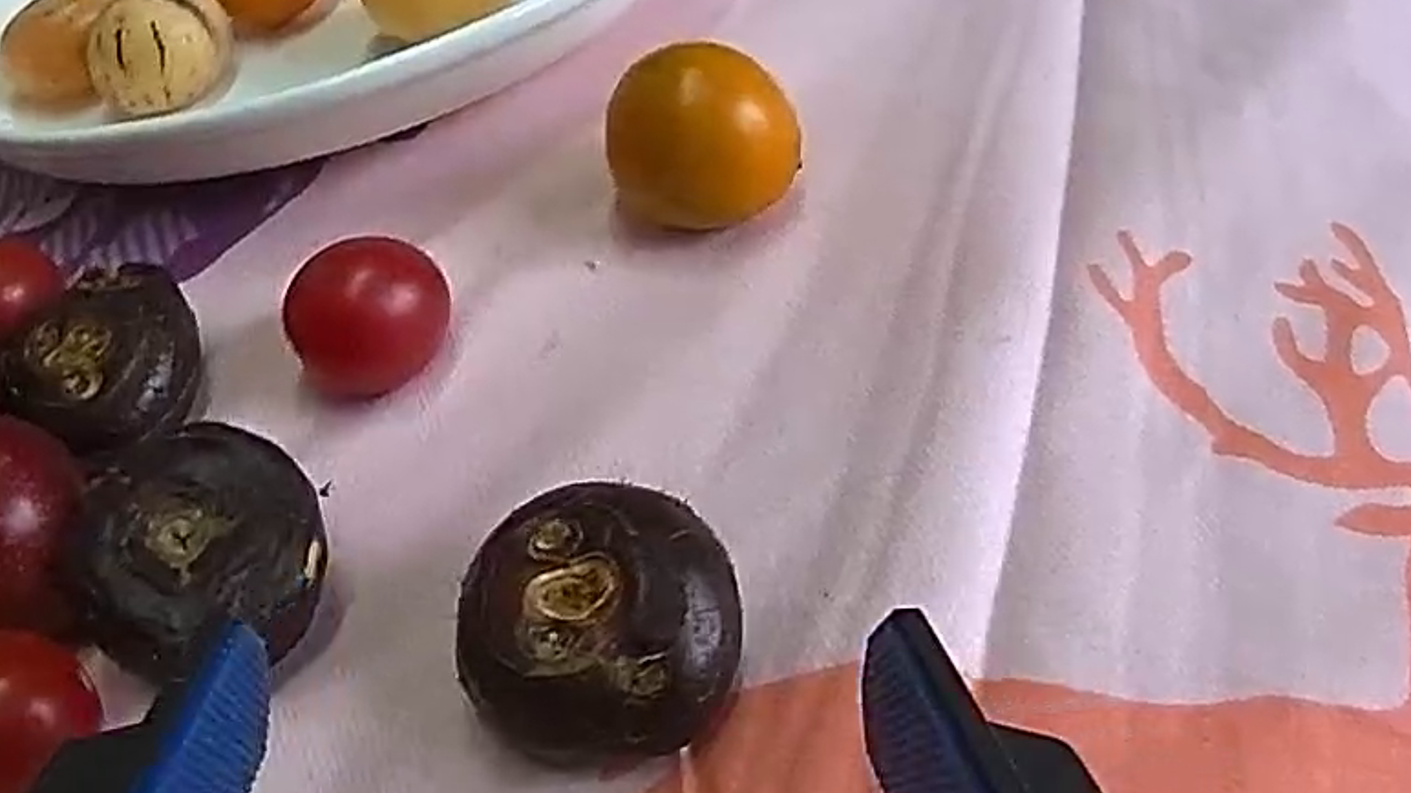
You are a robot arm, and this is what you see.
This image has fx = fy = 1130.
How about the dark purple-brown fruit at 598,645, does it exceed 8cm across? Yes or no?

no

At what distance from the camera does the white plate at 304,92 appear?

around 22.3cm

Let me know whether the red tomato at 364,315 exceeds 1.6cm in width. Yes or no?

yes

Work out how far the red tomato at 364,315 is from the camera's viewpoint.

around 19.5cm

the depth at the dark purple-brown fruit at 598,645?

around 13.8cm

